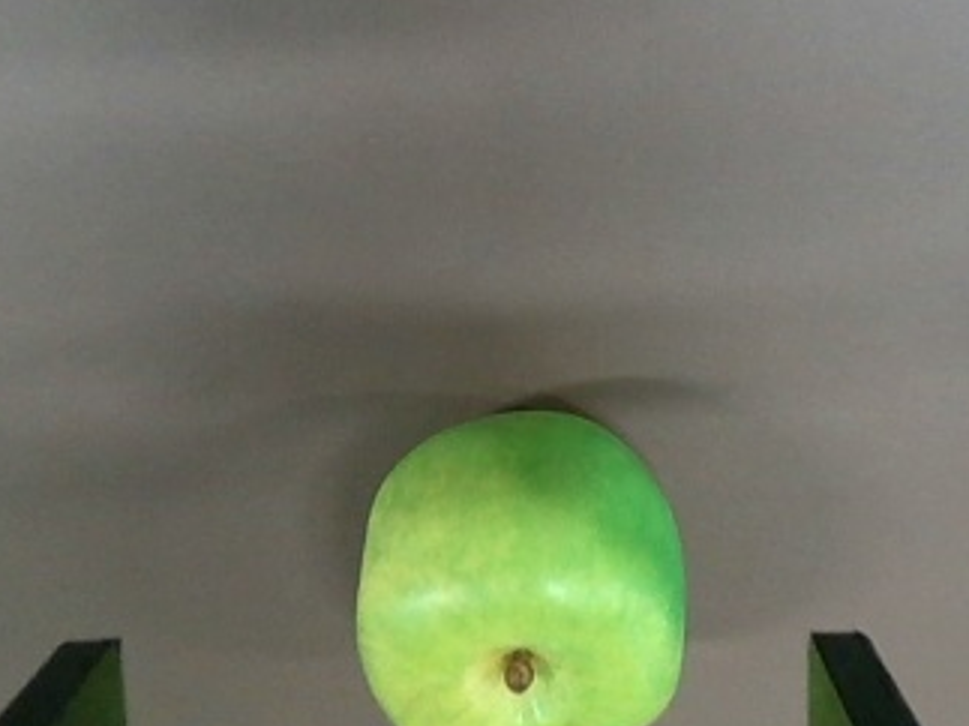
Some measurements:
[INFO] the apple observed depth: 24.5 centimetres
[INFO] the apple offset from gripper (L/R): right by 0.7 centimetres
